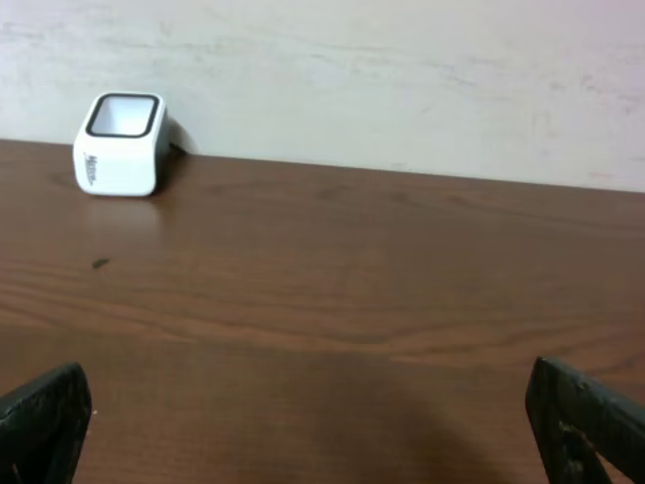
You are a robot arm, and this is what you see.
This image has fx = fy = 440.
(1) which is nearer, the surface at (215, 69) or the surface at (453, 432)
Reply in plain English.
Solution: Looks like the surface at (453, 432).
(2) Tell me whether the surface at (22, 424) is closer to the camera than the surface at (247, 113).
Solution: Yes.
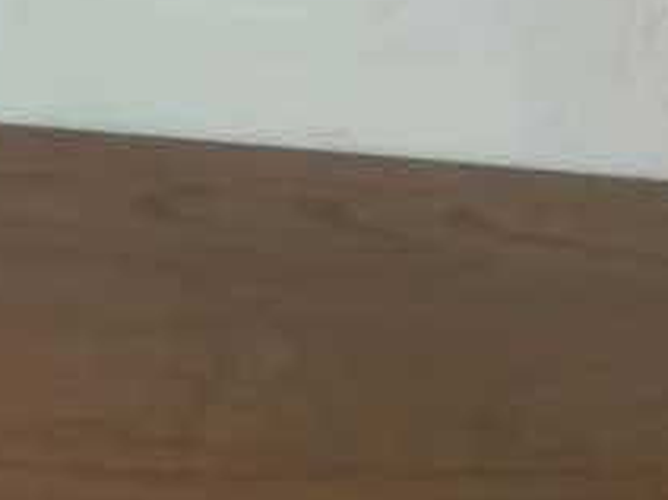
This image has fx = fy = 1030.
(3) which is nearer, the surface at (201, 356) or the surface at (258, 99)
Reply in plain English.
Solution: Looks like the surface at (201, 356).
(4) Tell me whether the surface at (115, 321) is closer to the camera than the surface at (390, 74).
Solution: Yes.
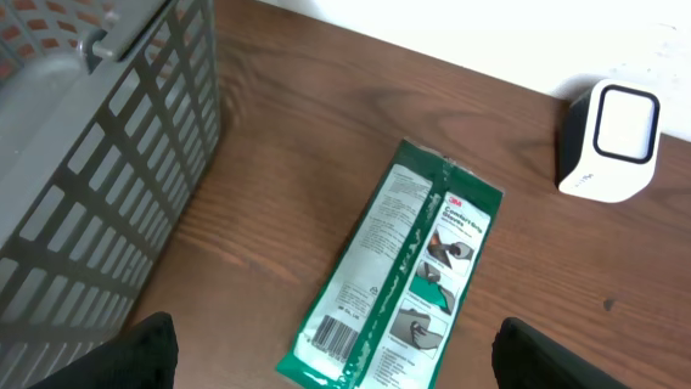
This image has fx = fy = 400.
(5) which is nearer, the surface at (597, 120) or the surface at (24, 212)
Reply in plain English.
Solution: Looks like the surface at (24, 212).
(6) Tell me whether the surface at (230, 91) is closer to the camera than the surface at (230, 334).
Solution: No.
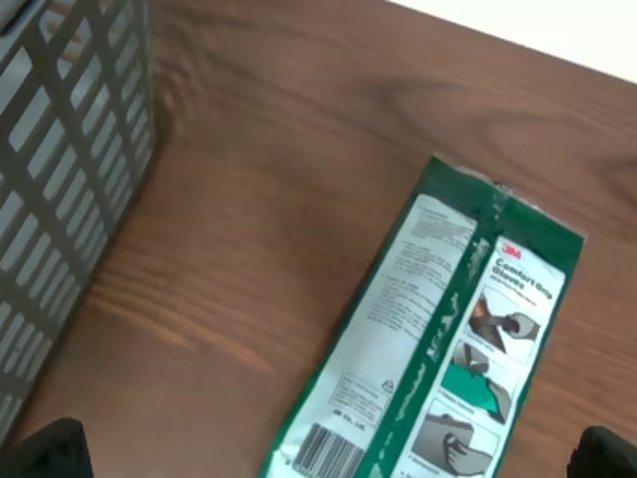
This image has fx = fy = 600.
(7) which is nearer, the surface at (272, 34) or the surface at (119, 48)
Reply in plain English.
Solution: Looks like the surface at (119, 48).
(8) Tell me whether the surface at (436, 139) is closer to the camera than the surface at (183, 425).
Solution: No.
